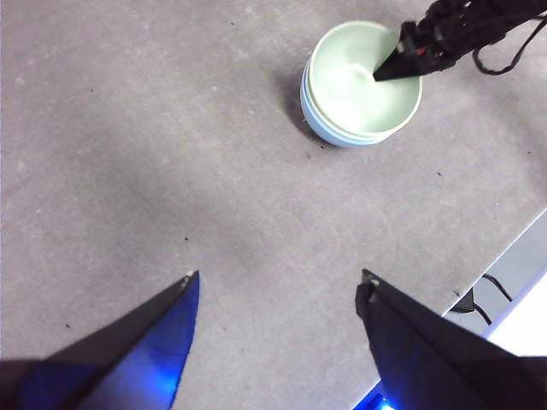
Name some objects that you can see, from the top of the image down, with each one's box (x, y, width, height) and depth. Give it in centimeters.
light green bowl: [308, 21, 113, 120], 52.6 cm
blue bowl: [300, 63, 76, 84], 47.9 cm

